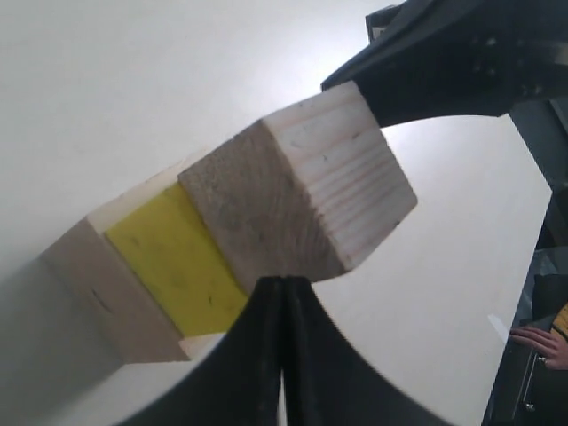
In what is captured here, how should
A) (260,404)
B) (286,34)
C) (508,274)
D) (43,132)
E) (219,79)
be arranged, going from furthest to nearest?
(508,274) > (286,34) > (219,79) > (43,132) > (260,404)

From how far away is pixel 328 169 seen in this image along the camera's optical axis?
0.128 meters

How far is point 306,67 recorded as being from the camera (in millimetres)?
446

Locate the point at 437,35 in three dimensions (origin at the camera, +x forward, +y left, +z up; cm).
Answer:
(14.5, -5.1, 5.2)

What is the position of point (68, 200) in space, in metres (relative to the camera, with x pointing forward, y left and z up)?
(0.260, 0.126, -0.004)

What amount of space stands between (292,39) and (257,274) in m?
0.350

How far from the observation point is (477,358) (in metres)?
0.479

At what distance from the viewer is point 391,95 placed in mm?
159

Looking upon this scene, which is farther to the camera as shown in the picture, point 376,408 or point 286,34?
point 286,34

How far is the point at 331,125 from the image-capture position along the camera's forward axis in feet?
0.441

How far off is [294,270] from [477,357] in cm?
43.2

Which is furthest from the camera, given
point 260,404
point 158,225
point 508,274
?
point 508,274

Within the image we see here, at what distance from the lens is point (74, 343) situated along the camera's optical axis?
0.240 m

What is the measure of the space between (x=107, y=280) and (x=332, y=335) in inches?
5.96

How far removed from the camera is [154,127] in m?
0.312

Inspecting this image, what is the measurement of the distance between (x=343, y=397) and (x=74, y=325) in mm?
219

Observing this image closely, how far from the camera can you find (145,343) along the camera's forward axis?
0.718 feet

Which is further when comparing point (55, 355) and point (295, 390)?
point (55, 355)

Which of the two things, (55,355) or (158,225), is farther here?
(55,355)

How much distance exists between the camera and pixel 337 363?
0.076 meters

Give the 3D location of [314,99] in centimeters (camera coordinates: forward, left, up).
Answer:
(13.4, -1.0, 2.9)

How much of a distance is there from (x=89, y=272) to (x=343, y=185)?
146 mm

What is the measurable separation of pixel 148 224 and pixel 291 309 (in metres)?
0.088
